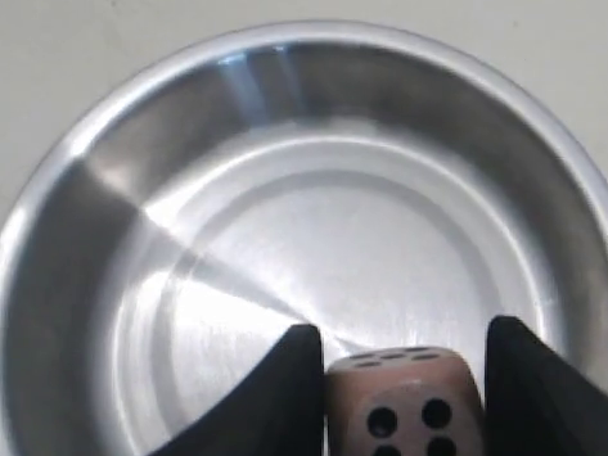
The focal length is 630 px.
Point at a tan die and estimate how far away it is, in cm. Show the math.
Pixel: (402, 438)
Edge pixels: (329, 449), (484, 438)
Span in the image = sqrt((484 - 329)^2 + (449 - 438)^2) = 155 px
Actual span: about 2.7 cm
Distance from the camera = focal length * actual span / span in the image = 630 * 2.7 / 155 = 11.0 cm
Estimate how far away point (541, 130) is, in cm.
18.3
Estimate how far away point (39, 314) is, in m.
0.18
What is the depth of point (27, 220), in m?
0.18
